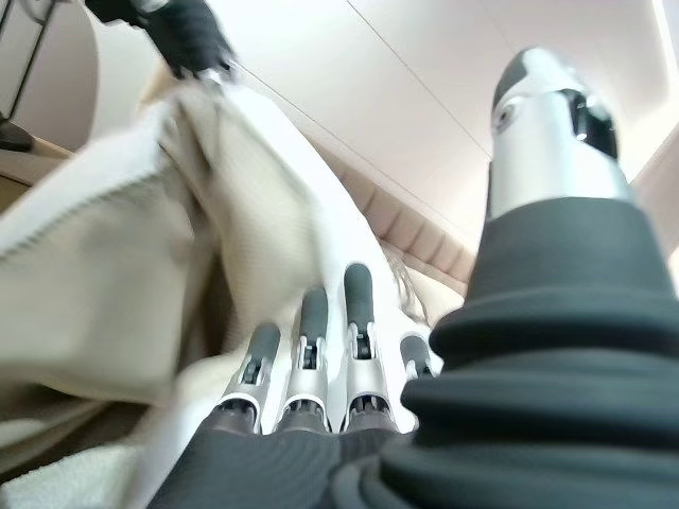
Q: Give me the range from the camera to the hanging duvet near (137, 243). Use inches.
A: Approximately 10.5in.
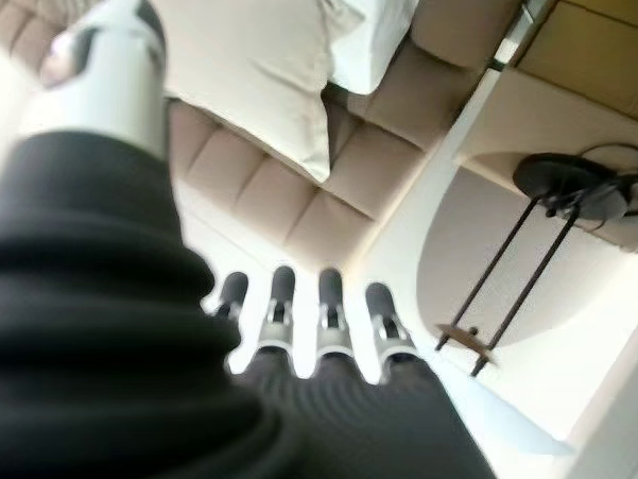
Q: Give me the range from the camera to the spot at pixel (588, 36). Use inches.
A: Approximately 18.7in.
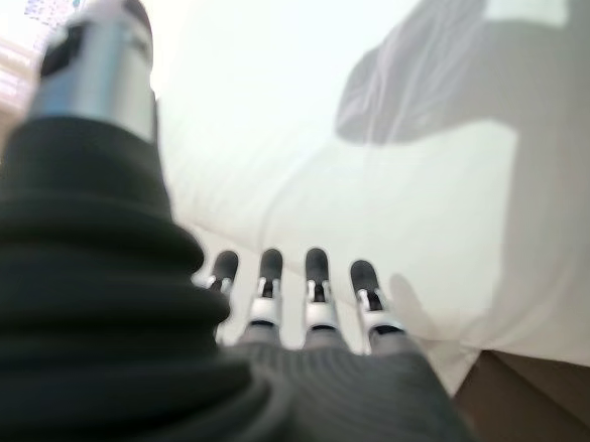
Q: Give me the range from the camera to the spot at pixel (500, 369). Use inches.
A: Approximately 12.2in.
